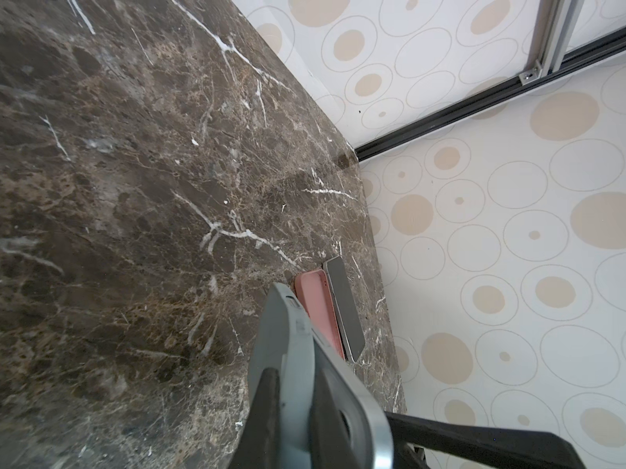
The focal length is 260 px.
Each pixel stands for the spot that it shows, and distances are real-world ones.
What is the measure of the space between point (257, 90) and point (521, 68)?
2.050 ft

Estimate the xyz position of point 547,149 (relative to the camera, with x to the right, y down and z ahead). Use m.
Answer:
(0.507, -0.173, 0.620)

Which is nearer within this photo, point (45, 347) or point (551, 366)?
point (45, 347)

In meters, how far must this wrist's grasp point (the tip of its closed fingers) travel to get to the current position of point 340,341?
0.302

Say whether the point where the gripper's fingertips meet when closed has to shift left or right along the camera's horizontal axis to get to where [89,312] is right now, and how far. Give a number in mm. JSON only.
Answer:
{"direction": "left", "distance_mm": 115}

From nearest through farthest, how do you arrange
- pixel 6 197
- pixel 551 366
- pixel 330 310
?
pixel 6 197
pixel 330 310
pixel 551 366

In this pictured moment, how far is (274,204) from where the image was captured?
1.057ft

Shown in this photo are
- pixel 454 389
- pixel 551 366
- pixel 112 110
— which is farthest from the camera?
pixel 454 389

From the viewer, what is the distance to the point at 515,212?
2.063 feet

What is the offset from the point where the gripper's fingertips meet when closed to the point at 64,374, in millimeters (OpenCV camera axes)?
(-115, 15, 25)

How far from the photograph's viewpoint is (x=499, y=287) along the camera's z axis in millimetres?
620

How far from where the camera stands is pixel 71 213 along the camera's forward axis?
137mm

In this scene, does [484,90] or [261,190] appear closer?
[261,190]

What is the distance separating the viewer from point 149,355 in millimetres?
157

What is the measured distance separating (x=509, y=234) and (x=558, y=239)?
79mm

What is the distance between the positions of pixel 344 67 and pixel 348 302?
17.07 inches

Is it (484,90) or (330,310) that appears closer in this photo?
(330,310)

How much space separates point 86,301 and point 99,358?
3.0 centimetres

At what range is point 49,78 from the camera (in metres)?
0.141

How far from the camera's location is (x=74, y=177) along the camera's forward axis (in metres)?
0.142

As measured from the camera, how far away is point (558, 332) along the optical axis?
0.564m

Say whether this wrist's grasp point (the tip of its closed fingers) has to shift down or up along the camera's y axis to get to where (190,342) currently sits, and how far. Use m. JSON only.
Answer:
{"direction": "down", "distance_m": 0.023}

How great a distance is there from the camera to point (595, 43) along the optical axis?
58.9 centimetres

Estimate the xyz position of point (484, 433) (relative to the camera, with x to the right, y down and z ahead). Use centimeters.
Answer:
(7.7, 8.4, 12.6)

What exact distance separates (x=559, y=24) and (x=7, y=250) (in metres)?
0.776

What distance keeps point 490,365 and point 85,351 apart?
0.721 meters

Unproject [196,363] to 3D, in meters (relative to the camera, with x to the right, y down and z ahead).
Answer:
(-0.085, 0.088, 0.184)
